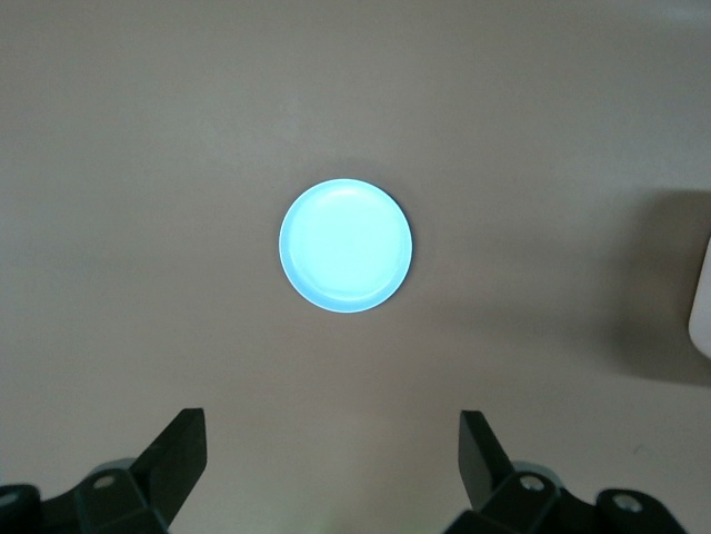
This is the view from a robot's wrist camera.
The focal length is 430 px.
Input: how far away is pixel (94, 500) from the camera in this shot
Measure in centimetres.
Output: It's 9.8 centimetres away.
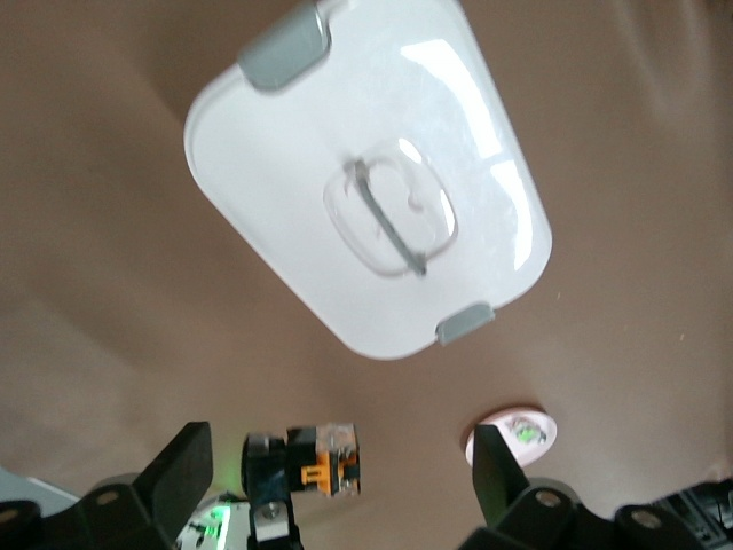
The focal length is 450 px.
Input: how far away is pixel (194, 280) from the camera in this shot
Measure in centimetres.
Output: It's 57.0 centimetres away.
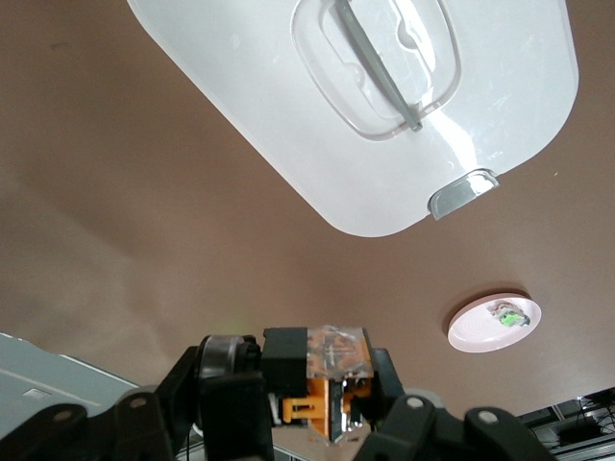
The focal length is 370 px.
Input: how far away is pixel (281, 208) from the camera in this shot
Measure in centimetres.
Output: It's 52.9 centimetres away.
